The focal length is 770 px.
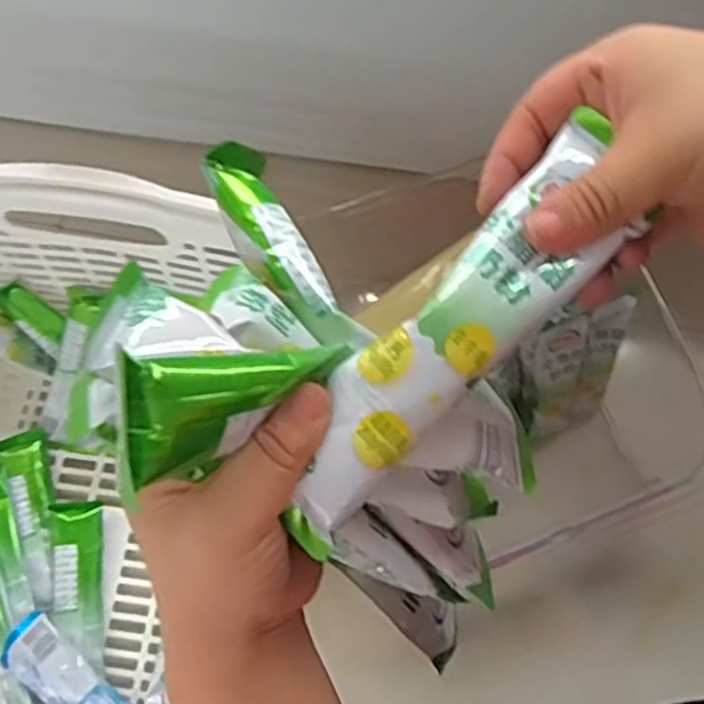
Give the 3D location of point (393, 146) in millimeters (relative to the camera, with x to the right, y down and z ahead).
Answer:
(38, -185, 685)

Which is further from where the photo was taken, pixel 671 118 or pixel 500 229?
pixel 500 229

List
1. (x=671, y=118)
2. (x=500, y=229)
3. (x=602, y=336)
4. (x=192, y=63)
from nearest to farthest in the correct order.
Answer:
(x=671, y=118) < (x=500, y=229) < (x=602, y=336) < (x=192, y=63)

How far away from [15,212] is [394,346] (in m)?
0.363

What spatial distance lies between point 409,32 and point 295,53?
106mm

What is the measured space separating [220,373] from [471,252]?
0.292 feet

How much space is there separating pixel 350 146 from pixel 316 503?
512mm

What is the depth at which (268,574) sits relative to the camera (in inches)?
9.99

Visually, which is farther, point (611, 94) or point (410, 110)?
point (410, 110)

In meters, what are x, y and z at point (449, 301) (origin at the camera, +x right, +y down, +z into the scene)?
(0.031, -0.016, 0.242)

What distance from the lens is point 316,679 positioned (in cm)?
28.7

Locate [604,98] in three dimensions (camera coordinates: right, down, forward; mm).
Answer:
(83, -84, 248)

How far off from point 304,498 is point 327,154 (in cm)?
51.7

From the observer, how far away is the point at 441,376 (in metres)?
0.244

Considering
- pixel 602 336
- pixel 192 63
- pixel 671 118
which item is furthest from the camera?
pixel 192 63

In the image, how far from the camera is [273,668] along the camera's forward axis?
273 millimetres

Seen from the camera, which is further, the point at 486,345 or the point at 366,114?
the point at 366,114

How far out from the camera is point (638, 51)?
9.37 inches

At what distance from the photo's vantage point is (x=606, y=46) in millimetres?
246

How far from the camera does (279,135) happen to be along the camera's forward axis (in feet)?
2.331

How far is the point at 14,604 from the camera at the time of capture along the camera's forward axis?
597mm

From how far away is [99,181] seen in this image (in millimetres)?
488

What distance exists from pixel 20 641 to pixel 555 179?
52.2 centimetres
